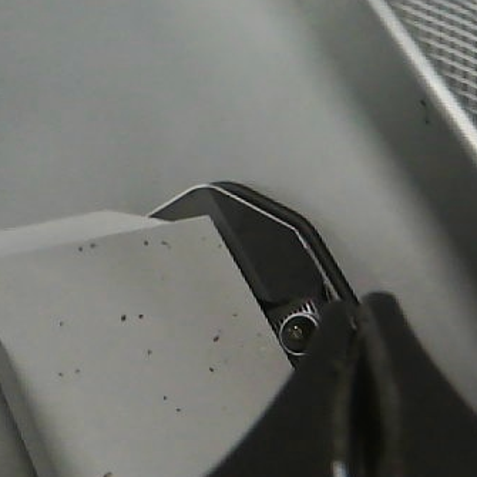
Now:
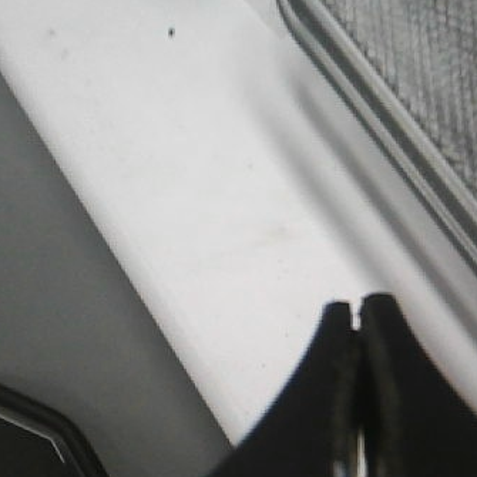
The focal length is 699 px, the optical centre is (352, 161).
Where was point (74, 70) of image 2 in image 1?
out of view
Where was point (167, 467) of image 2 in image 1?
[387, 268]
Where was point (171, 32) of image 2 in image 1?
out of view
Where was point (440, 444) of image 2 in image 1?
on the gripper
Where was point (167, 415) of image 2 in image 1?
[387, 225]
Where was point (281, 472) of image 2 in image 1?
on the gripper
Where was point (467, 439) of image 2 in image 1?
on the gripper
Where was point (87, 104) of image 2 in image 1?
out of view
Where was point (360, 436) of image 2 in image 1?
on the gripper
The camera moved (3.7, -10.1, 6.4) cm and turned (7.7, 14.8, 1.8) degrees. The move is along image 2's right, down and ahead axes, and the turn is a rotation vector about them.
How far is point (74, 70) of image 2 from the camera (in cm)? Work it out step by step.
In image 1: out of view, so can't triangulate
Depth by eye ≈ 27.1 cm
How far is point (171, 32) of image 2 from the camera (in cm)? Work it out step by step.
In image 1: out of view, so can't triangulate
Depth by eye ≈ 28.1 cm
